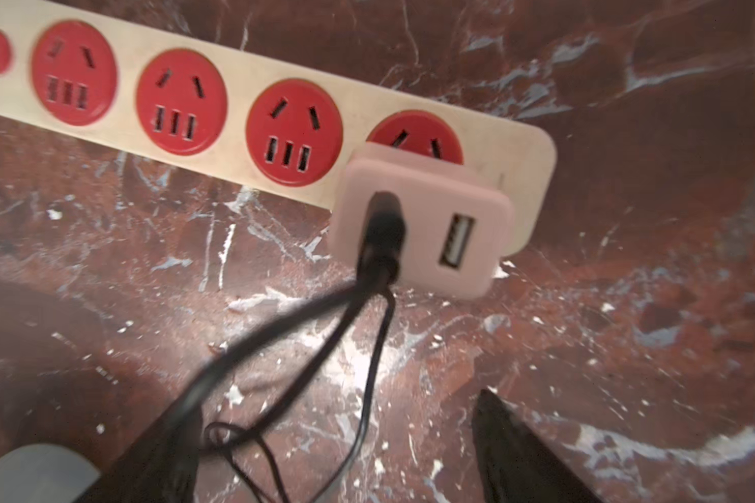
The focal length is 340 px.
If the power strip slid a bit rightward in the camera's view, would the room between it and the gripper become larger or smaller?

larger

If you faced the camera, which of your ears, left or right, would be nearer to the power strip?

left

